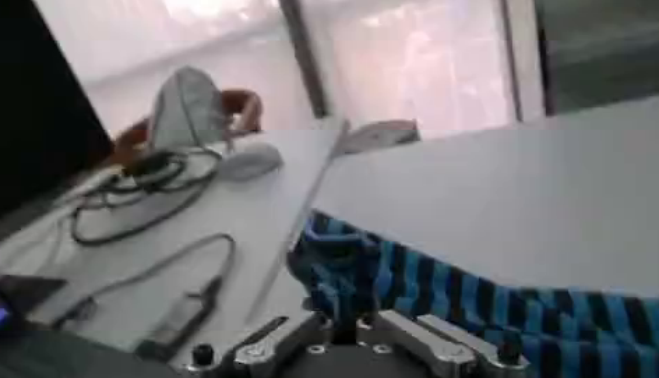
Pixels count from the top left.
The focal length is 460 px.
Need to know if the spot at <148, 218> is further from the camera than the spot at <387, 95>. Answer in JSON.
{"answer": false}

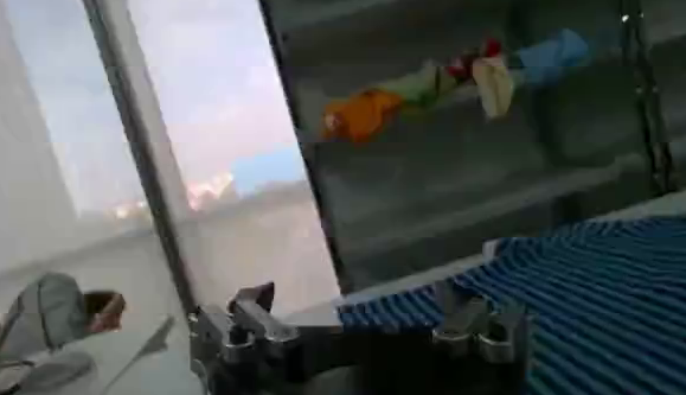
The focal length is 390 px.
Need to know if the striped shirt at pixel <615, 314> is further from the camera than the spot at <542, 199>. Answer in JSON.
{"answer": false}

